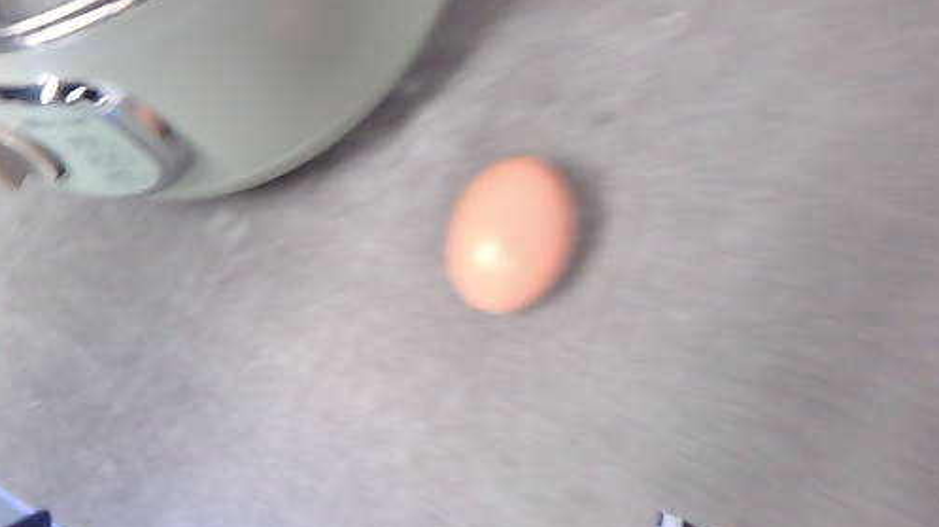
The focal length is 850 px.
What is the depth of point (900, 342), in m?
0.289
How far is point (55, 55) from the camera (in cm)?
26.4
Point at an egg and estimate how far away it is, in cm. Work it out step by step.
Location: (514, 229)
Opposite edges: (491, 313), (533, 160)
Apparent size = √((533 - 491)² + (313 - 160)²) = 159 px
True size ≈ 5.7 cm
Depth = focal length · true size / apparent size = 850 · 5.7 / 159 = 30.5 cm
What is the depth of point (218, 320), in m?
0.374
